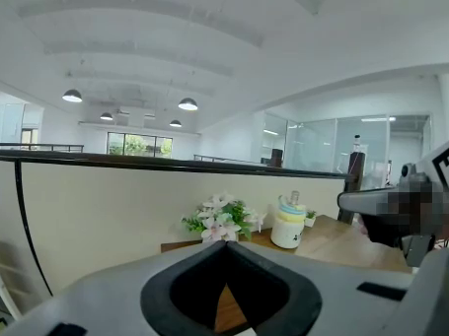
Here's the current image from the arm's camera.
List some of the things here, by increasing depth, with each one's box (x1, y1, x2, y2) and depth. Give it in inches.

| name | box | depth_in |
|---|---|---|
| small potted plant | [182, 193, 265, 242] | 15.7 |
| small potted plant | [304, 210, 317, 228] | 27.3 |

